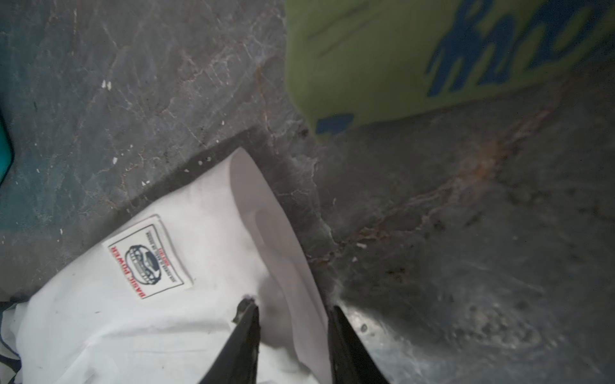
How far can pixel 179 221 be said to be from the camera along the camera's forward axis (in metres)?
0.106

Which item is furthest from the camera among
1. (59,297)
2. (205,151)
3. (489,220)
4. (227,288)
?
(59,297)

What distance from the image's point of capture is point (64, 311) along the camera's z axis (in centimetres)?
15.8

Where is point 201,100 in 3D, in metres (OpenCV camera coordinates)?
(-0.054, -0.049, 0.125)

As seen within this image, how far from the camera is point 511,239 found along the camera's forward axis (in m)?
0.075

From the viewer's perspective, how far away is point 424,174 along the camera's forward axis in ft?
0.273

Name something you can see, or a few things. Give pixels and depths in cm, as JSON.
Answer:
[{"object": "sewn label", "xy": [150, 259], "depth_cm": 11.7}]

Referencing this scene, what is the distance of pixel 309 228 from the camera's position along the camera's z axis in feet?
0.349

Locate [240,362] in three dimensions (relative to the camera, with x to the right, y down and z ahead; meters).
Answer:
(-0.017, 0.048, 0.064)

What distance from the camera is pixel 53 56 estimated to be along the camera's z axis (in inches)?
7.48

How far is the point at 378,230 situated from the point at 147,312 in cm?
14.7

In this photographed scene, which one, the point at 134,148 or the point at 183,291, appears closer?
the point at 183,291

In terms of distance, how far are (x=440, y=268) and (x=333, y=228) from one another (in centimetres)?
4.4

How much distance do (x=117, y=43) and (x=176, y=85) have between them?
0.067 m

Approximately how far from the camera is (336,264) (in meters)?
0.103

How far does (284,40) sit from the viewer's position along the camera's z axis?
100mm

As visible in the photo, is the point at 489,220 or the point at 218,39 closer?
the point at 489,220

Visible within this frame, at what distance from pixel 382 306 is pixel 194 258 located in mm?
92
